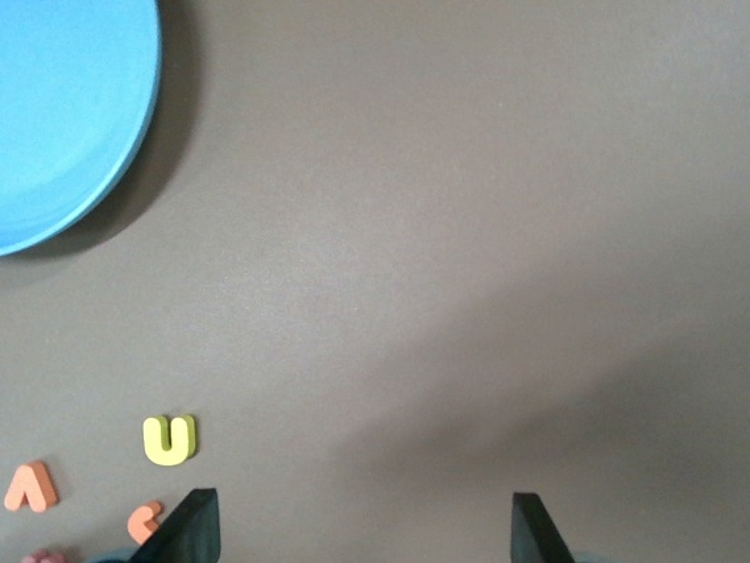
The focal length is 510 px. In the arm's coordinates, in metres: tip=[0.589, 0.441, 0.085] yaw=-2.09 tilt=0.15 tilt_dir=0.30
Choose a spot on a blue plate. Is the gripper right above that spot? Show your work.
Blue plate: pixel (67, 66)
Where the gripper would land: (401, 435)
Offset right in the picture ≈ -0.168 m
Offset up in the picture ≈ 0.191 m
Picture right, in the arm's axes = (cos(yaw), sin(yaw)) = (cos(-2.09), sin(-2.09)) = (-0.496, -0.868)
Picture up, in the arm's axes = (-sin(yaw), cos(yaw)) = (0.868, -0.496)
Move = offset right · picture right + offset up · picture up = -0.168 · (-0.496, -0.868) + 0.191 · (0.868, -0.496) = (0.249, 0.051) m
Target = tip + move = (0.589, 0.441) + (0.249, 0.051) = (0.838, 0.492) m
Distance to move = √(0.249² + 0.051²) = 0.254 m
Lined up (within 0.02 m)? 0.254 ≥ 0.02, so no
